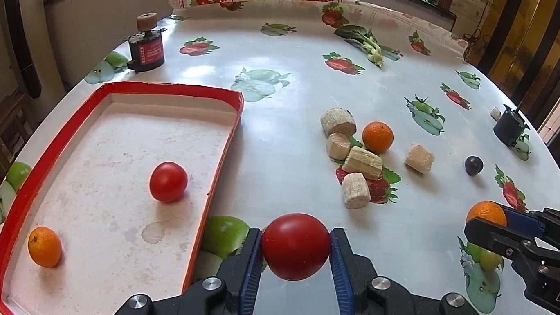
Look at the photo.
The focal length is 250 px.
The orange seen at [377, 133] appears at a camera distance of 26.4 centimetres.
For the red tomato seen at [295, 244], the width is 3.1 centimetres.
The camera sees the red tomato seen at [295, 244] at a depth of 10.4 centimetres.
The distance from the orange seen at [377, 133] to the red tomato seen at [295, 244] is 19.7 centimetres.
